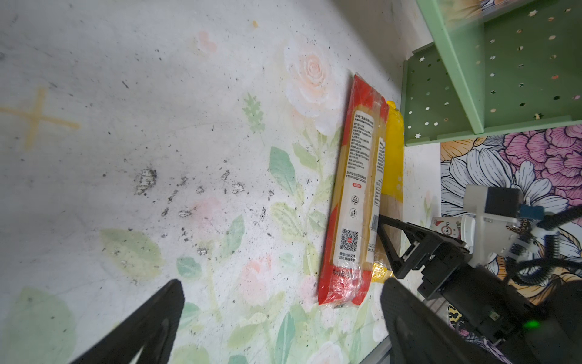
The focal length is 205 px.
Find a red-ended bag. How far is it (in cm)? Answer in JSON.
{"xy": [355, 195], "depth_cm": 25.9}
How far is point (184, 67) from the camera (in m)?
0.159
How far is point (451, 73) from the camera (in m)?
0.221
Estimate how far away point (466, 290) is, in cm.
22.7
